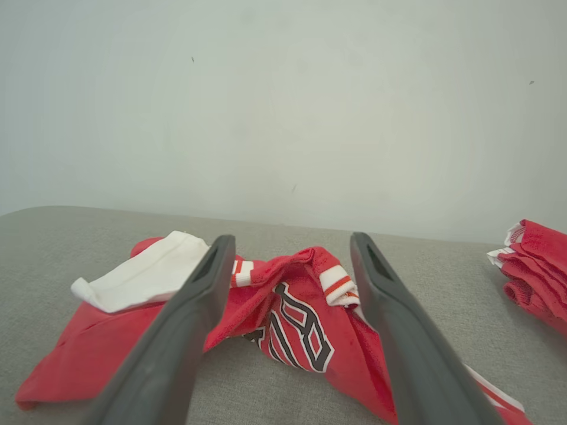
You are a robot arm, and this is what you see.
I need to know if pixel <61, 321> is closer than 20 inches to the camera. Return a boolean.
Answer: True
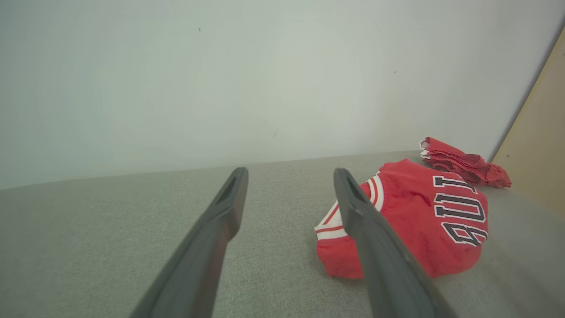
I need to know if pixel <103, 20> is closer than 30 inches to the camera. Return a boolean.
Answer: True
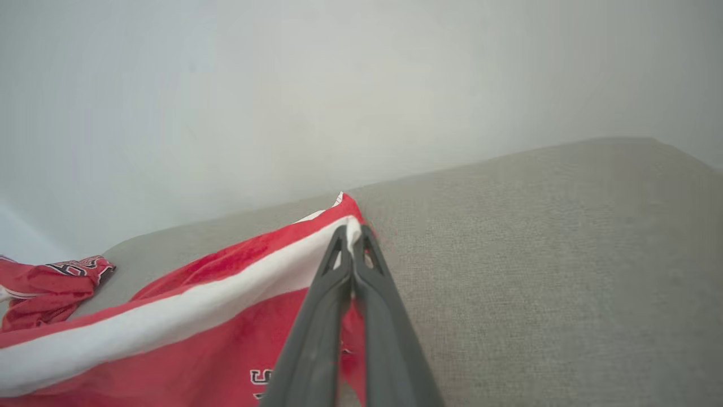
I need to know if pixel <586, 239> is closer than 20 inches to the camera. Return a boolean.
Answer: True
